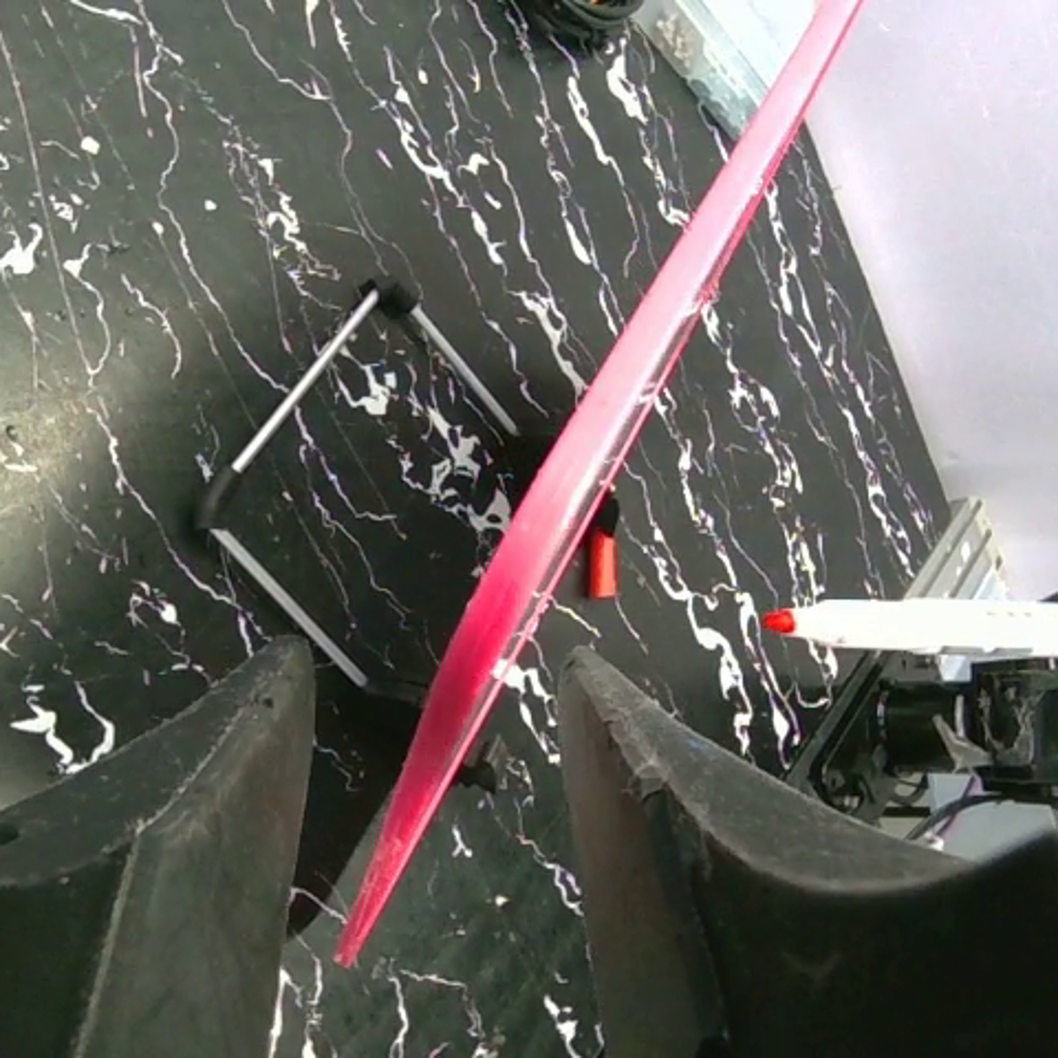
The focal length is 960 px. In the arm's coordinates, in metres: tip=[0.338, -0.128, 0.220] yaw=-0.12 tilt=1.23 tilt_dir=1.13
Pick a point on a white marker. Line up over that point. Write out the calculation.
White marker: at (920, 627)
Spot straight below the gripper: (8, 703)
Error right in the image: about 0.074 m
Error up in the image: about 0.006 m
Image right, in the arm's axes = (cos(yaw), sin(yaw)) = (cos(-0.12), sin(-0.12)) = (0.993, -0.120)
Image up, in the arm's axes = (-sin(yaw), cos(yaw)) = (0.120, 0.993)
Move = error right * image right + error up * image up = 0.074 * (0.993, -0.120) + 0.006 * (0.120, 0.993) = (0.074, -0.003) m
New position = tip + move = (0.338, -0.128) + (0.074, -0.003) = (0.412, -0.131) m
Distance to move = sqrt(0.074^2 + (-0.003)^2) = 0.074 m
Already lined up (within 0.02 m)? 0.074 >= 0.02, so no
